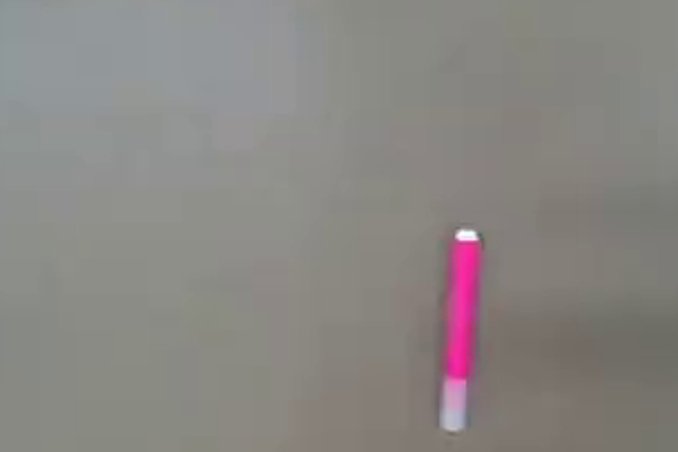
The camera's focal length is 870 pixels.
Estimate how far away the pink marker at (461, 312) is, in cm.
57.9
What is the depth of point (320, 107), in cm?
54.7
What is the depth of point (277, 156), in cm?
55.2
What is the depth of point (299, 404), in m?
0.578
